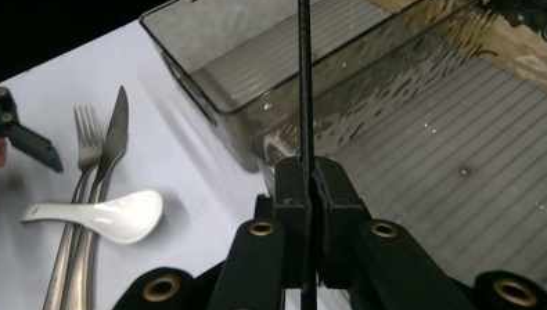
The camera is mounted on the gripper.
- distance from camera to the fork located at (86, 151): 28.1 cm.
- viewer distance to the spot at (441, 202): 21.2 cm.
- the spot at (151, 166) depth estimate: 26.8 cm.
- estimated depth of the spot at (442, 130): 24.4 cm.
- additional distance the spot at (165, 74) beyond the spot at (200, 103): 7.3 cm.
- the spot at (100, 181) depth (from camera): 26.1 cm.
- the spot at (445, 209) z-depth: 20.9 cm.
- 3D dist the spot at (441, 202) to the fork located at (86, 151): 30.4 cm.
